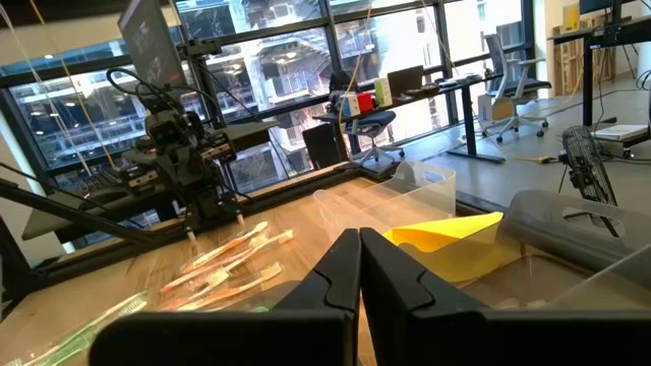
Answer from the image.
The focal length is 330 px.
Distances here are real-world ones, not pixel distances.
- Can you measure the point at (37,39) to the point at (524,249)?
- approx. 3.84 meters
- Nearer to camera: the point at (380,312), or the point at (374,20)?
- the point at (380,312)
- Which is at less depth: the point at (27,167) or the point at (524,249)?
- the point at (524,249)
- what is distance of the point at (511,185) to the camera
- approx. 2.62 meters
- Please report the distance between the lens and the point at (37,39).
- approx. 2.76 meters
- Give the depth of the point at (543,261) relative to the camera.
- approx. 0.37 meters
